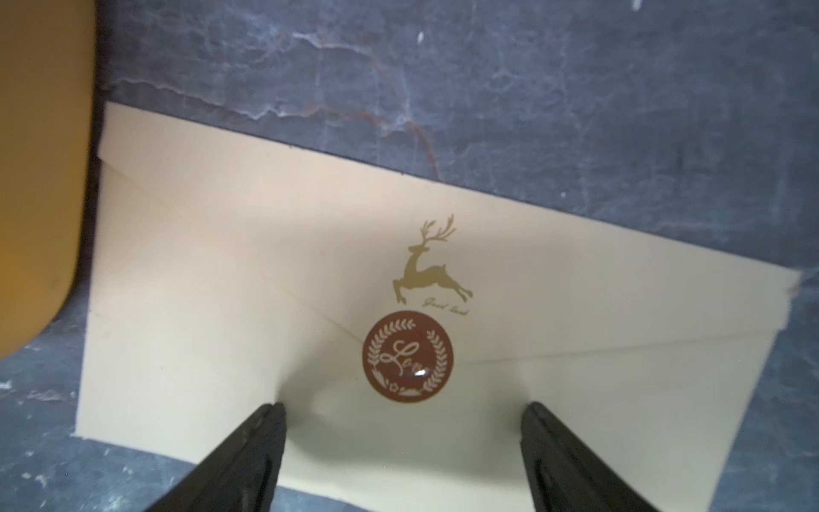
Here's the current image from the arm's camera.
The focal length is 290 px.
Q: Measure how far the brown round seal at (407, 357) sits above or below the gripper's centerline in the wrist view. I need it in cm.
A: 1.6 centimetres up.
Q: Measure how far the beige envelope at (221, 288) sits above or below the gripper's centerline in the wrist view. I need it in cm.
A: 3.5 centimetres up.
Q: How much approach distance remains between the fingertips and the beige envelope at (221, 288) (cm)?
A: 1.8 centimetres.
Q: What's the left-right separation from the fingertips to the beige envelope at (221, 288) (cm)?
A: 6.1 centimetres to the left.
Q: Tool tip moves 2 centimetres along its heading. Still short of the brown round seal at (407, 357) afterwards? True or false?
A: False.
